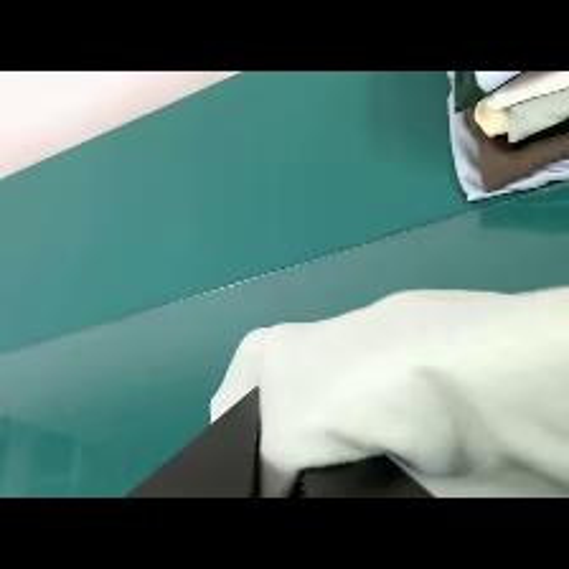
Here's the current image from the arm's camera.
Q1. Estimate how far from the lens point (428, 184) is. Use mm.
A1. about 593mm

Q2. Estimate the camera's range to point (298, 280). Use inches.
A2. about 24.4in

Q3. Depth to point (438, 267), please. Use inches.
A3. about 21.8in

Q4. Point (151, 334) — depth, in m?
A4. about 0.682m

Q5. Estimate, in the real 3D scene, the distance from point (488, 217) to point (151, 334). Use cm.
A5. about 38.2cm

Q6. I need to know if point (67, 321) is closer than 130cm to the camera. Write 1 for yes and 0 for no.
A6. 1

